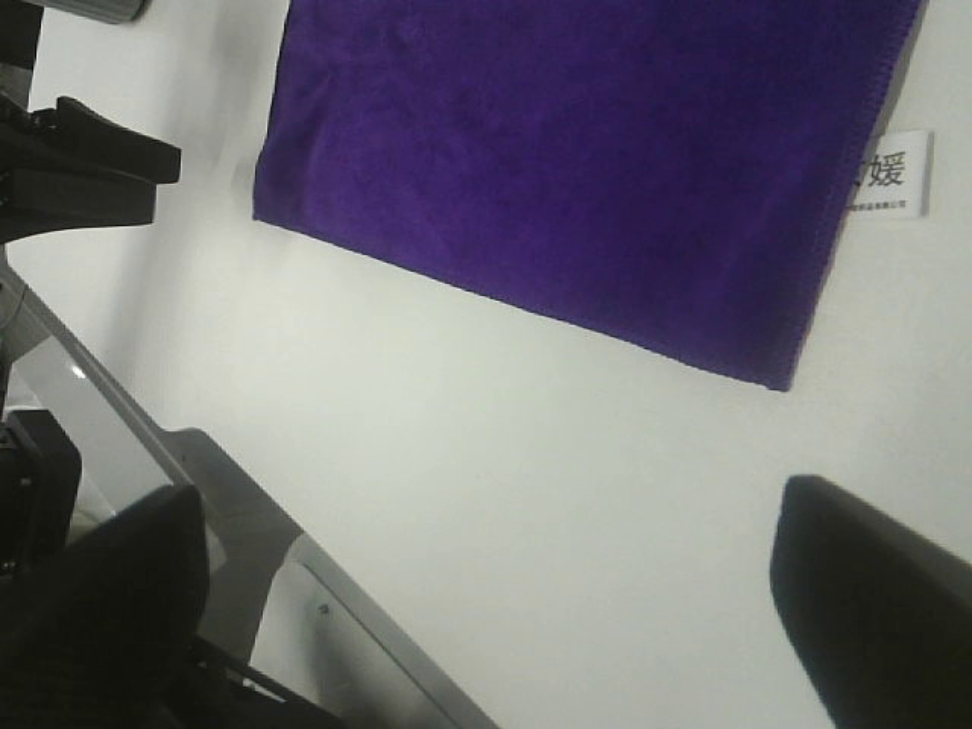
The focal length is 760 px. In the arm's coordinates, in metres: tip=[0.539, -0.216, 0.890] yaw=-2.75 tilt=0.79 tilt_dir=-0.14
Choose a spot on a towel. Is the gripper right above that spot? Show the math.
Towel: at (593, 152)
Spot straight below the gripper: (778, 449)
Gap right in the image ≈ -0.066 m
Gap up in the image ≈ 0.097 m
Image right, in the arm's axes = (cos(yaw), sin(yaw)) = (cos(-2.75), sin(-2.75)) = (-0.924, -0.382)
Image up, in the arm's axes = (-sin(yaw), cos(yaw)) = (0.382, -0.924)
Move = gap right × image right + gap up × image up = -0.066 × (-0.924, -0.382) + 0.097 × (0.382, -0.924) = (0.098, -0.064) m
Goal = tip + move = (0.539, -0.216) + (0.098, -0.064) = (0.637, -0.280) m
Length of the move = √(0.098² + (-0.064)²) = 0.117 m
Lined up (within 0.02 m)? 0.117 ≥ 0.02, so no
